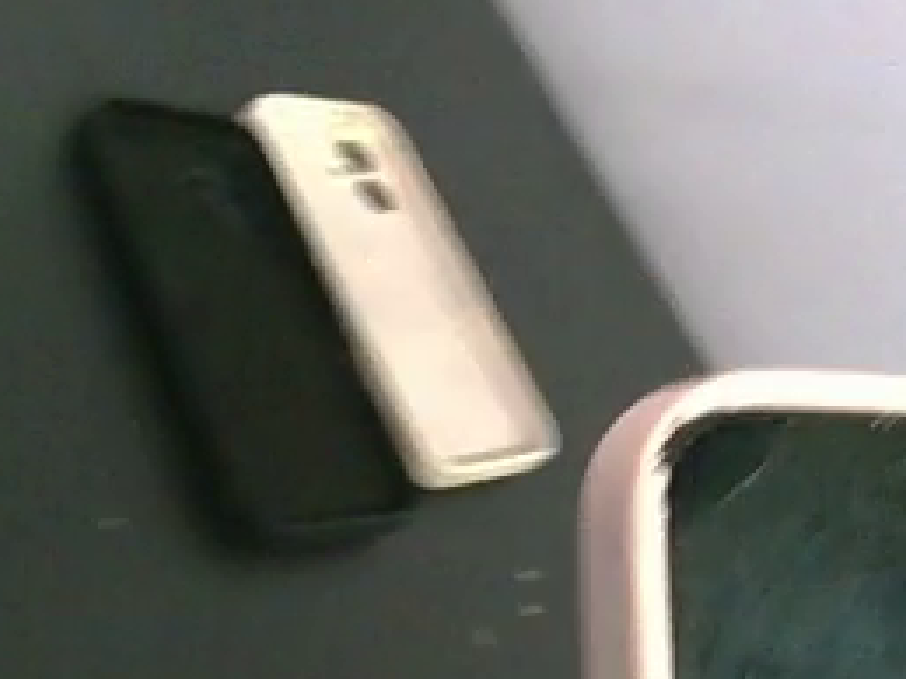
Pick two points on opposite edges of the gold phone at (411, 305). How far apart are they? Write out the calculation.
True size ≈ 15.7 cm
Endpoints: (306, 94), (497, 476)
Apparent size = √((497 − 306)² + (476 − 94)²) = 427 px
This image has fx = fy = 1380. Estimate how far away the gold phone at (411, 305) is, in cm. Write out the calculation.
Distance from the camera = focal length × true size / apparent size = 1380 × 15.7 / 427 = 50.7 cm
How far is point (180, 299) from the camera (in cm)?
40.2
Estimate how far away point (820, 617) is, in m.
0.133
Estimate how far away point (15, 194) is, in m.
0.382
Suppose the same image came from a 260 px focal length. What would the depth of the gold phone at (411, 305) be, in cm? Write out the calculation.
Distance from the camera = focal length × true size / apparent size = 260 × 15.7 / 427 = 9.6 cm
